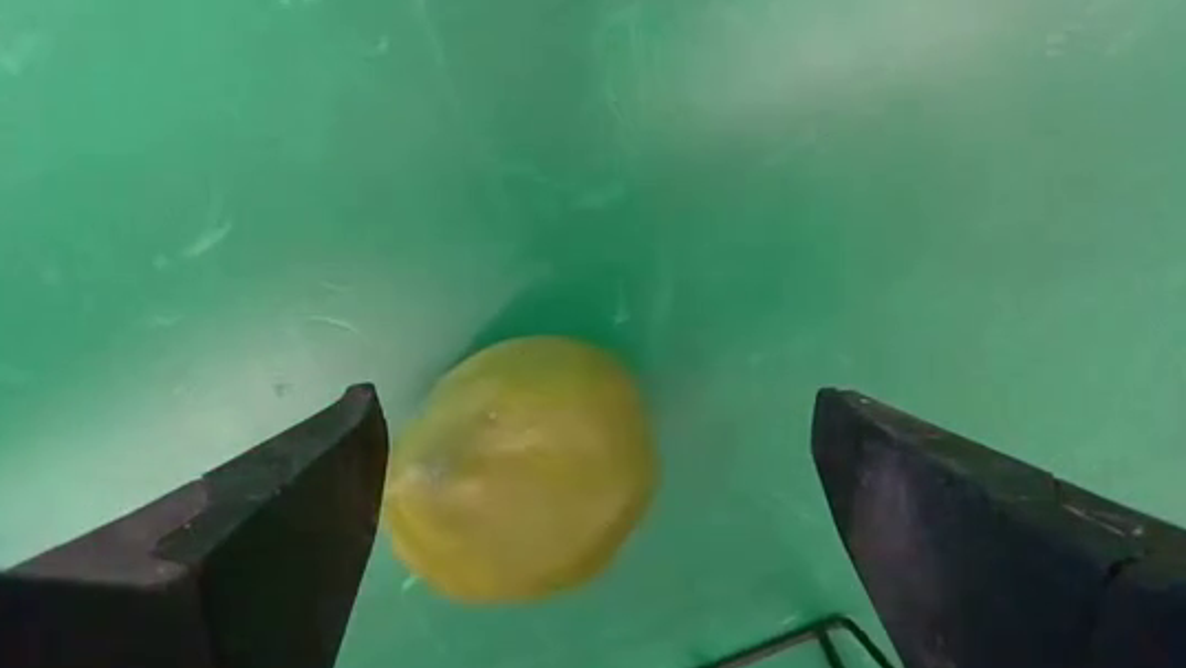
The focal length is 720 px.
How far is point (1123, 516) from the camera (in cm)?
6.6
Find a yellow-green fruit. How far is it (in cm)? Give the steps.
Pixel: (521, 483)
Edge pixels: (520, 340), (520, 598)
Size in pixels = 598 - 340 = 258 px
Real size: about 4.5 cm
Distance from the camera = focal length * real size / size in pixels = 720 * 4.5 / 258 = 12.6 cm
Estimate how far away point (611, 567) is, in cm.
16.5
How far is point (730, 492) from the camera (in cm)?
15.8
